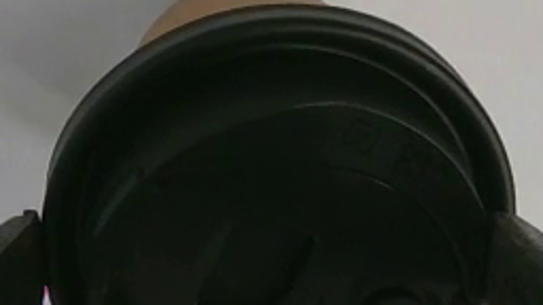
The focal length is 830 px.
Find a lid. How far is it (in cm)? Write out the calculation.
Position in the image: (274, 208)
Endpoints: (51, 161), (486, 280)
Size in pixels = sqrt((486 - 51)^2 + (280 - 161)^2) = 451 px
Real size: about 7.9 cm
Depth = focal length * real size / size in pixels = 830 * 7.9 / 451 = 14.5 cm
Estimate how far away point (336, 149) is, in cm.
13.3
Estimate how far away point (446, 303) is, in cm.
14.9
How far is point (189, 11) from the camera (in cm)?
21.6
